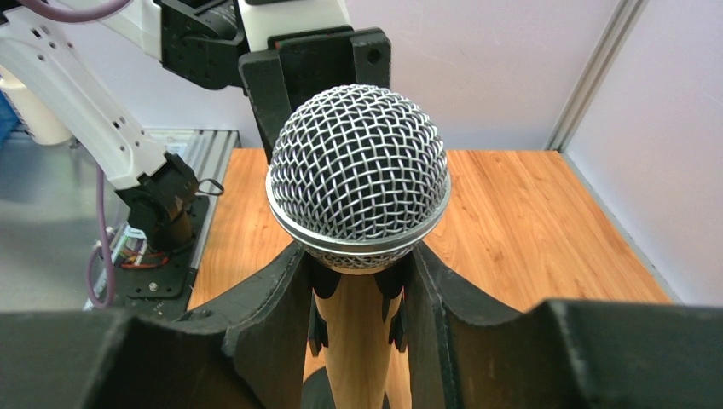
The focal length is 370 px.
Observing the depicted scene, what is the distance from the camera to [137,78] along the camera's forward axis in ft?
2.28

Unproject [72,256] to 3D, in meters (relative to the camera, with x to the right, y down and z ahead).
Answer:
(-0.419, 0.079, 0.530)

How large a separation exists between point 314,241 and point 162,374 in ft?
0.17

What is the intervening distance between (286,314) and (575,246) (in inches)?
25.69

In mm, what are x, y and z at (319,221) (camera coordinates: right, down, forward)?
(-9, 5, 89)

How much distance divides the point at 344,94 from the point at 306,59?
0.11 m

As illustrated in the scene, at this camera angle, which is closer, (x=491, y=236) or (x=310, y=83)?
(x=310, y=83)

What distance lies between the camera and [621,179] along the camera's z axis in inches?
26.59

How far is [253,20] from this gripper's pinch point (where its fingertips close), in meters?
0.14

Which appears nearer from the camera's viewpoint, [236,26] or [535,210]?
[236,26]

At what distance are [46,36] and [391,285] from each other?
43.9 centimetres

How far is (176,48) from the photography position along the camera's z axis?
28.6 cm

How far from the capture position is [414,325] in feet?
0.33

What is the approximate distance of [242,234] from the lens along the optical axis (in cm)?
58.7

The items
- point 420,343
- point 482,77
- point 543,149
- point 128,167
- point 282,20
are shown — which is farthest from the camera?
point 543,149

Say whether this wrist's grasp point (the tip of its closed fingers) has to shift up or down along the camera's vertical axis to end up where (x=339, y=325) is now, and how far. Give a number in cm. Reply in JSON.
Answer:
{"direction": "down", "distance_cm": 2.9}

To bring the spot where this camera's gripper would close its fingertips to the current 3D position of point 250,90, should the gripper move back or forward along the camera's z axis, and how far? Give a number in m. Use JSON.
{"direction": "forward", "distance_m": 0.040}

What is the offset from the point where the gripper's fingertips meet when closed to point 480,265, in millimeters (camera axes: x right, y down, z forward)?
(197, 81, 421)

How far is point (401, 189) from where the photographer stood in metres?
0.09

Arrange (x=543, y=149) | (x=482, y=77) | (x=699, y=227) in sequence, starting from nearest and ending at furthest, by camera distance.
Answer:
(x=699, y=227) → (x=482, y=77) → (x=543, y=149)

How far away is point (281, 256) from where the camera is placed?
0.389 ft

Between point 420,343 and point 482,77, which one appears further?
point 482,77

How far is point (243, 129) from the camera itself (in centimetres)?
78.6

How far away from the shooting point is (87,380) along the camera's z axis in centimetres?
3.0

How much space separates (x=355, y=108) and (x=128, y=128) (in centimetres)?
43.2

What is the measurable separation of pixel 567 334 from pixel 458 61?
74.9 cm

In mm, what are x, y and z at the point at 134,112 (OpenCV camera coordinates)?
(-456, -184, 740)
